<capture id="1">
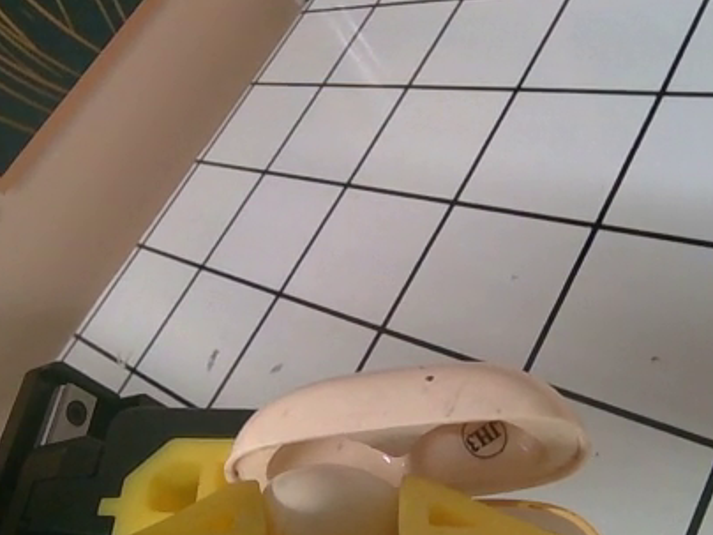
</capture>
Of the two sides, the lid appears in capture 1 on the right.
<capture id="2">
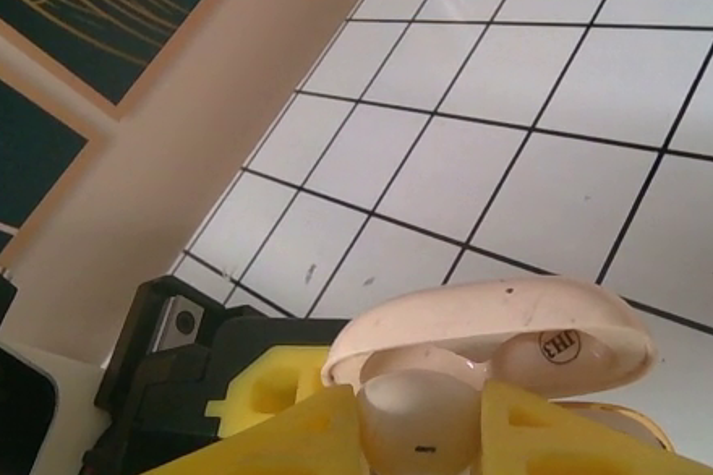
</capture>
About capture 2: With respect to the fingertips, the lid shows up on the right side of the frame.
